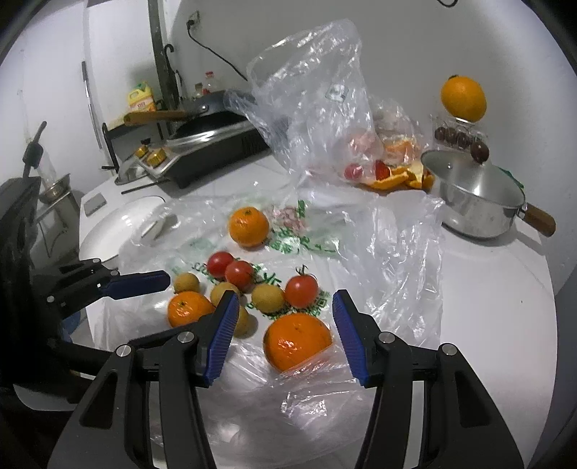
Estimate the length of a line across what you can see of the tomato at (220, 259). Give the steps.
True size ≈ 2.7 cm
Edge pixels: (212, 275), (226, 251)
Size in the image = √((226 - 212)² + (275 - 251)²) = 28 px
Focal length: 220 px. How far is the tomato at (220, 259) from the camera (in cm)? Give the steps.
Distance = focal length · true size / size in the image = 220 · 2.7 / 28 = 21.2 cm
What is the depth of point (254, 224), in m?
0.232
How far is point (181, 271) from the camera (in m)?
0.230
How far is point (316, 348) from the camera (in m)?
0.119
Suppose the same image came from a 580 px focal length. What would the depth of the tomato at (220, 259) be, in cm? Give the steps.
Distance = focal length · true size / size in the image = 580 · 2.7 / 28 = 55.9 cm
